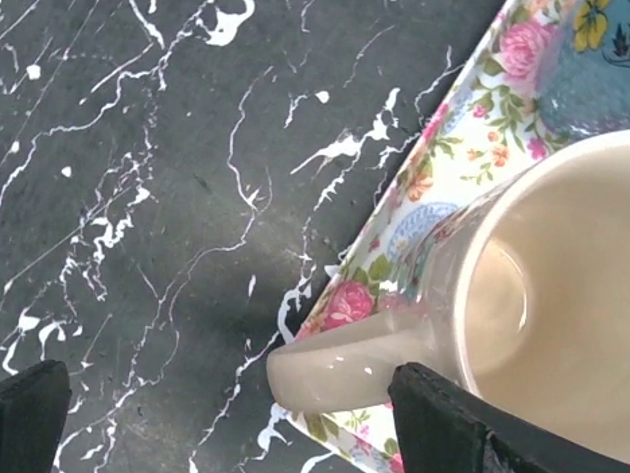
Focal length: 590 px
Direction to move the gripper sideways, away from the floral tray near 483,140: left.
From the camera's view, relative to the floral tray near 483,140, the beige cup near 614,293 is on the right.
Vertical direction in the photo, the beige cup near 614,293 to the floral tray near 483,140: up.
